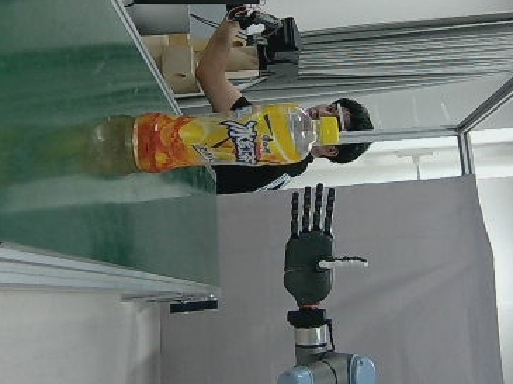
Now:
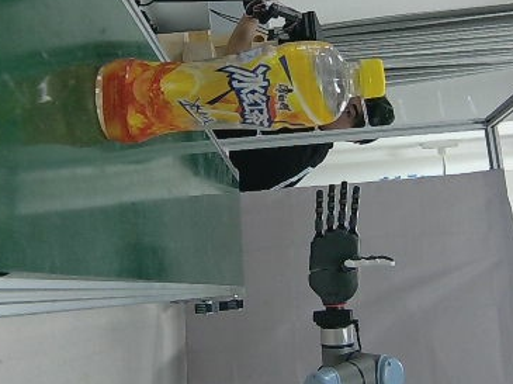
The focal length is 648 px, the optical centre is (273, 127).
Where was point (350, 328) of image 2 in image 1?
[324, 328]
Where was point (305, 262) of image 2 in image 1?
[280, 263]
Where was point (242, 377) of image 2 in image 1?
[216, 378]
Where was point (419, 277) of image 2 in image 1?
[392, 280]
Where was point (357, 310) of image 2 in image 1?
[330, 310]
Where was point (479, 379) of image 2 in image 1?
[450, 380]
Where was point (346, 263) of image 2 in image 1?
[321, 264]
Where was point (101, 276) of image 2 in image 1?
[85, 257]
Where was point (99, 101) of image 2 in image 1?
moved
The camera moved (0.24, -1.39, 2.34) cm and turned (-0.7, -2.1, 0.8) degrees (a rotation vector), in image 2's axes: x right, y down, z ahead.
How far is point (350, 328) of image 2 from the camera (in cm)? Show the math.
In image 1: (324, 328)
Lens distortion: small
Corrected for the turn = (324, 328) rotated by (0.7, 2.1, -0.8) degrees = (350, 319)
Parallax in y = 319 - 328 = -9 px, too small to triangulate
Estimated depth ≈ 139.8 cm
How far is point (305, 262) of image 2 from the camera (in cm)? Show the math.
In image 1: (280, 263)
Lens distortion: small
Corrected for the turn = (280, 263) rotated by (0.7, 2.1, -0.8) degrees = (306, 255)
Parallax in y = 255 - 262 = -7 px, too small to triangulate
Estimated depth ≈ 185.1 cm
